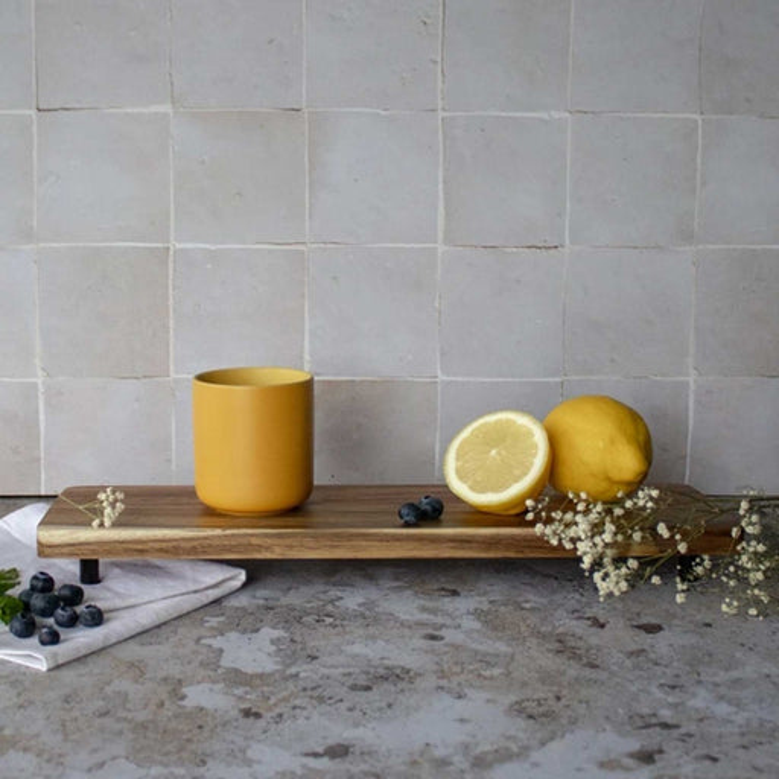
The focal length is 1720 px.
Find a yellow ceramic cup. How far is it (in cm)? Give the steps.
Pixel: (253, 438)
Endpoints: (253, 368), (253, 513)
Apparent span = 513 - 368 = 145 px
True span ≈ 9.0 cm
Depth = focal length × true span / apparent span = 1720 × 9.0 / 145 = 106.8 cm
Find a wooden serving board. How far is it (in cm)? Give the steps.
Pixel: (312, 527)
Endpoints: (38, 527), (726, 533)
Apparent span = √((726 - 38)² + (533 - 527)²) = 688 px
True span ≈ 42.4 cm
Depth = focal length × true span / apparent span = 1720 × 42.4 / 688 = 106.0 cm
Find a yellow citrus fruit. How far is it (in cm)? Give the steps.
Pixel: (499, 461)
Endpoints: (452, 490), (545, 431)
Apparent span = √((545 - 452)² + (490 - 431)²) = 110 px
True span ≈ 7.0 cm
Depth = focal length × true span / apparent span = 1720 × 7.0 / 110 = 109.5 cm
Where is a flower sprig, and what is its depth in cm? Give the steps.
Pixel: (102, 507)
Endpoints: (63, 499), (124, 505)
Apparent span = √((124 - 63)² + (505 - 499)²) = 61 px
True span ≈ 3.8 cm
Depth = focal length × true span / apparent span = 1720 × 3.8 / 61 = 107.1 cm
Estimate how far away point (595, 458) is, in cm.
108.3
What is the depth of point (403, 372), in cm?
124.6
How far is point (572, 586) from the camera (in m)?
1.09
